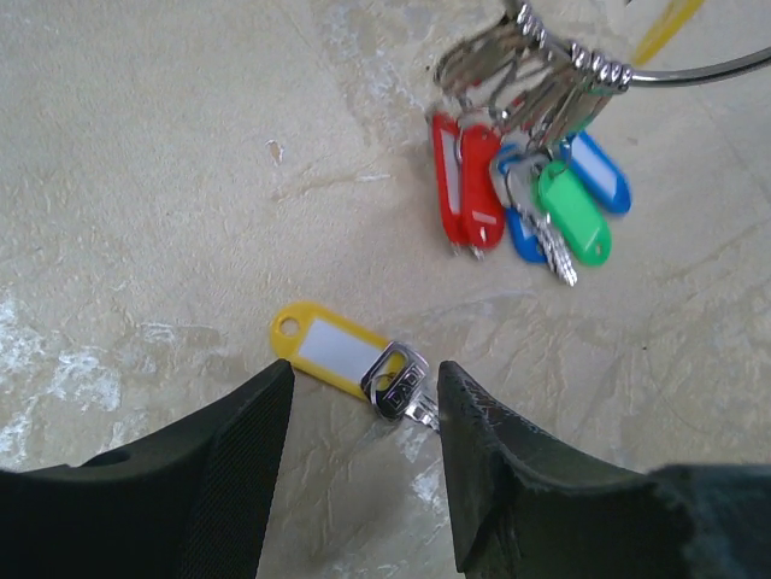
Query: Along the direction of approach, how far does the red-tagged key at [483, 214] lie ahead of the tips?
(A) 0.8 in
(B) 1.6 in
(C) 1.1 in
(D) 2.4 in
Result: (D) 2.4 in
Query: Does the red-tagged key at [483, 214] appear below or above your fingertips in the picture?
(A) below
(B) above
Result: (B) above
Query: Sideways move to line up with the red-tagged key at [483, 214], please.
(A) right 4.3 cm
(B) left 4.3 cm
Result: (A) right 4.3 cm
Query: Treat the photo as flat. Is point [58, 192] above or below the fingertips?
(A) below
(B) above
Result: (B) above
